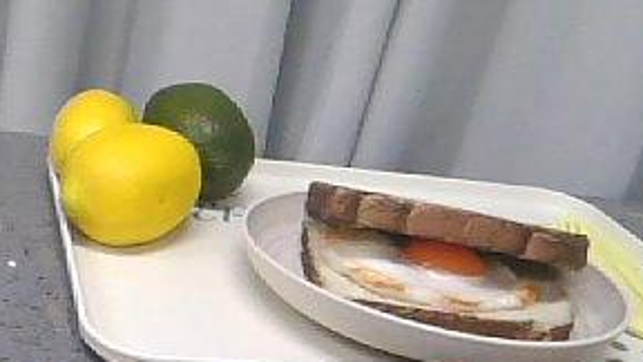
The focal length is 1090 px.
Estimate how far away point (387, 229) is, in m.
0.537
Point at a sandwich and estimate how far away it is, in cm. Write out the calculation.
Position in the image: (432, 262)
Edges: (302, 238), (565, 290)
Size in pixels = √((565 − 302)² + (290 − 238)²) = 268 px
Actual size ≈ 13.6 cm
Depth = focal length × actual size ÷ size in pixels = 1090 × 13.6 ÷ 268 = 55.3 cm
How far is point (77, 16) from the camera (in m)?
0.727
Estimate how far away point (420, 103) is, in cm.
79.6
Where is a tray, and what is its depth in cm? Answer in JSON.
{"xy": [173, 307], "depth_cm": 52.9}
